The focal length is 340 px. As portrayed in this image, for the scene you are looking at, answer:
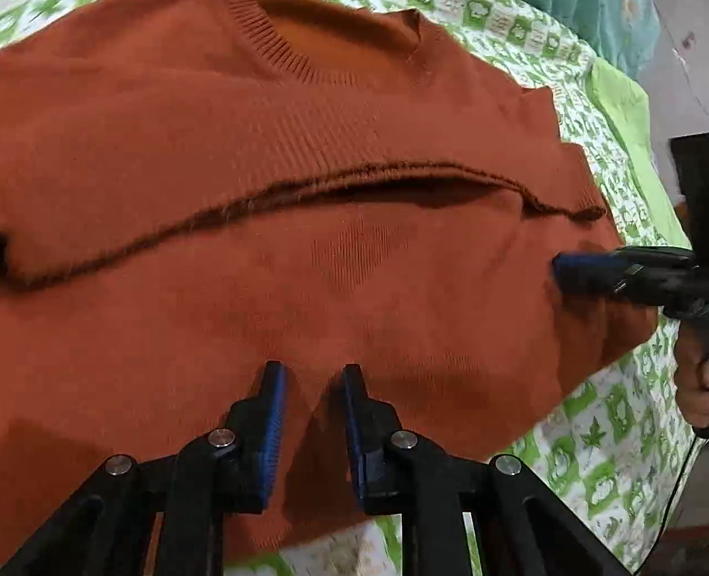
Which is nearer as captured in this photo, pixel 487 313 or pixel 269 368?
pixel 269 368

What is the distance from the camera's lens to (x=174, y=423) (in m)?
0.10

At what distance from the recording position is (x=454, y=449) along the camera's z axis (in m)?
0.14

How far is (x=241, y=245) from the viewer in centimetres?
12.2

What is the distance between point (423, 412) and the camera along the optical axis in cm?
14.0

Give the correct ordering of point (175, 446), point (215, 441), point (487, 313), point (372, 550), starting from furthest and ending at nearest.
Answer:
point (487, 313)
point (372, 550)
point (175, 446)
point (215, 441)

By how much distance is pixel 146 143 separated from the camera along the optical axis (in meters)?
0.10

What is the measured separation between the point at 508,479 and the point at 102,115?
18.1cm

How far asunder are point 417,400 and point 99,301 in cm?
13.1

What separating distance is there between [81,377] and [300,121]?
0.427ft

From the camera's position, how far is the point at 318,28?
17.4 cm

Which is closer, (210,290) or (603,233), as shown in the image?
(210,290)

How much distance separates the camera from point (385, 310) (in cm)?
14.1

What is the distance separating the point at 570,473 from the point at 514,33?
17.78 inches

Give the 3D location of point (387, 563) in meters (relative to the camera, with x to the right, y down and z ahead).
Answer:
(0.021, 0.131, 0.126)

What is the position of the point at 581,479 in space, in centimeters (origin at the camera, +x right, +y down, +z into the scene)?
(17.5, 14.0, 18.8)

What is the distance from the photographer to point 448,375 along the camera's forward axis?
0.476 feet

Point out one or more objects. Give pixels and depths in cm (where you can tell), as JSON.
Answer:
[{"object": "green-and-white patterned sheet", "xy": [598, 445]}, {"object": "rust-orange knit sweater", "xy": [219, 177], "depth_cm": 11.6}]
